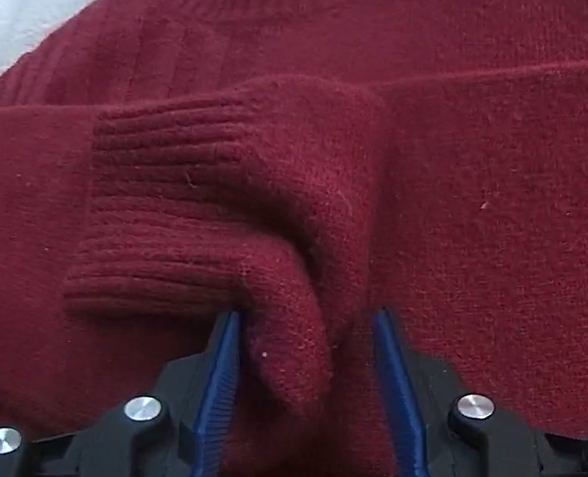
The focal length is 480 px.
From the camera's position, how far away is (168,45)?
8.31 inches

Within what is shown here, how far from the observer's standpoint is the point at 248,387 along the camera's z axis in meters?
0.124

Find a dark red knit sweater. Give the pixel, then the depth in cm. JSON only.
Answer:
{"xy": [538, 211], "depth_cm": 12.8}

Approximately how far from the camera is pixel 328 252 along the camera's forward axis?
128mm

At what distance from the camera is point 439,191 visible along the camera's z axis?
0.141 meters

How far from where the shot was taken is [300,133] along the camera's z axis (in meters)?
0.137

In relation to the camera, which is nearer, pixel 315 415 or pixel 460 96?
pixel 315 415

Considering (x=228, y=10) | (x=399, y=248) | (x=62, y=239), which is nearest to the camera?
(x=399, y=248)

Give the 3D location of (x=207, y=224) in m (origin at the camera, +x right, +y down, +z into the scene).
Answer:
(-0.025, -0.004, 0.135)

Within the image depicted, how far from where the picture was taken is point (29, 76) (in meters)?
0.236

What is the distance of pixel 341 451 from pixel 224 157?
9.3 cm

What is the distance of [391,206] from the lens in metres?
0.145

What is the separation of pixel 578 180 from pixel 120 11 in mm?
231

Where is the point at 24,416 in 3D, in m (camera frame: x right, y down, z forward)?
(-0.111, 0.075, 0.163)

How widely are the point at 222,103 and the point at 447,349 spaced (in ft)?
0.325

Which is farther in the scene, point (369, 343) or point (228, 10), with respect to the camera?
point (228, 10)

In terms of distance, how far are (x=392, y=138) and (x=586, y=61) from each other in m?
0.078

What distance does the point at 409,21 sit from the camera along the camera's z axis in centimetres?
17.0
